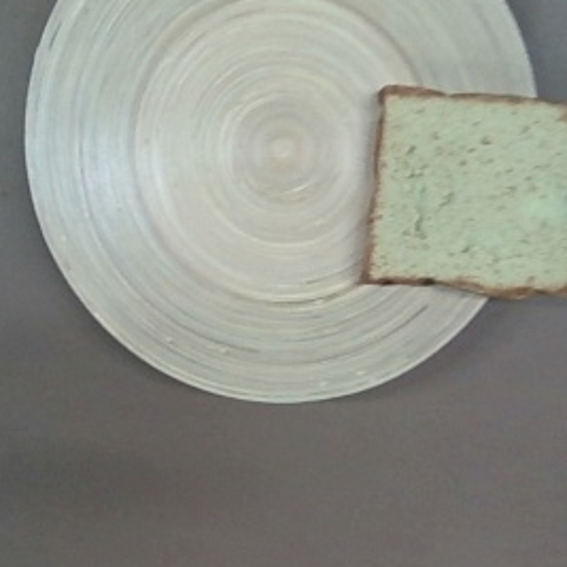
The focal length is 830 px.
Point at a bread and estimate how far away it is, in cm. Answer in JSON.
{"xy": [497, 190], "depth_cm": 46.5}
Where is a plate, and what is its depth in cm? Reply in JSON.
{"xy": [219, 47], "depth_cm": 49.0}
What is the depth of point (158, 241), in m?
0.514
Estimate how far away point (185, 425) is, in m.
0.556
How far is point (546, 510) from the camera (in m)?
0.560
